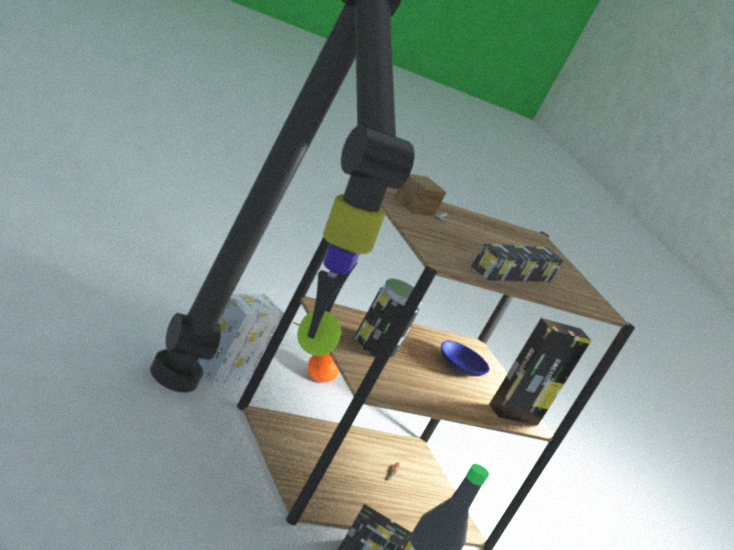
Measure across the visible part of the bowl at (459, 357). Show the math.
Actual span ≈ 9.3 cm
Endpoints: (441, 348), (487, 371)
Apparent span = √((487 − 441)² + (371 − 348)²) = 51 px
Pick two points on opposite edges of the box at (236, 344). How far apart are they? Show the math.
Actual span ≈ 18.3 cm
Endpoints: (218, 381), (262, 294)
Apparent span = √((262 − 218)² + (381 − 294)²) = 97 px
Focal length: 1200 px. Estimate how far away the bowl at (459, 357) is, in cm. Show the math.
Depth = focal length × actual span / apparent span = 1200 × 9.3 / 51 = 218.8 cm
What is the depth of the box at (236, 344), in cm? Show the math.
Depth = focal length × actual span / apparent span = 1200 × 18.3 / 97 = 226.4 cm
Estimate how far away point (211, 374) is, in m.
2.226
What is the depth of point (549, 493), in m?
2.468
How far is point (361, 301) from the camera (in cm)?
288.3
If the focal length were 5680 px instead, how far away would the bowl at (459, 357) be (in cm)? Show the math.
Depth = focal length × actual span / apparent span = 5680 × 9.3 / 51 = 1035.8 cm
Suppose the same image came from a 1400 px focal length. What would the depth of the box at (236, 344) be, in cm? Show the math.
Depth = focal length × actual span / apparent span = 1400 × 18.3 / 97 = 264.1 cm
